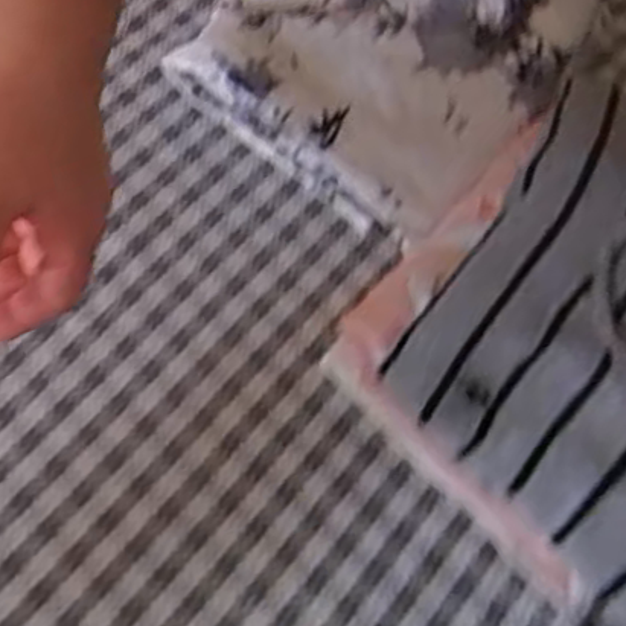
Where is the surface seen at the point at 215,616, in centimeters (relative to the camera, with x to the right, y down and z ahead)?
(-4.8, 14.1, 47.7)

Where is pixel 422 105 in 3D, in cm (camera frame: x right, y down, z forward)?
(6.4, -12.2, 56.3)

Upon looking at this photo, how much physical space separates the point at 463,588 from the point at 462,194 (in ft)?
0.67

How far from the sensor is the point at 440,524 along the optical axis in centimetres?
51.3

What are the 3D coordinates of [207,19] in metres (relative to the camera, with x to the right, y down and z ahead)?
(-0.065, -0.184, 0.578)

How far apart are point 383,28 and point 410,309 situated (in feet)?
0.65

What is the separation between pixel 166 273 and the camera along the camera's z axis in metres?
0.53

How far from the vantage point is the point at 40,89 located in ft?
1.11

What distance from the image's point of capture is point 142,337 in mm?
513

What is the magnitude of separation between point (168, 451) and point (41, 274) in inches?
5.46

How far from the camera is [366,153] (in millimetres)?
550

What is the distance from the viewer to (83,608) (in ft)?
1.52

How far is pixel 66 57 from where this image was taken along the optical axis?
34.1 centimetres

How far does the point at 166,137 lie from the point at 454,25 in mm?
198

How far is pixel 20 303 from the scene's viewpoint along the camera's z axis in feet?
1.32

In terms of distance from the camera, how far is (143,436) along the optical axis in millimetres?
497

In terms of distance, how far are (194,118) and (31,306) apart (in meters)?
0.20

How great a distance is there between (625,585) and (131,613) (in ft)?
0.73
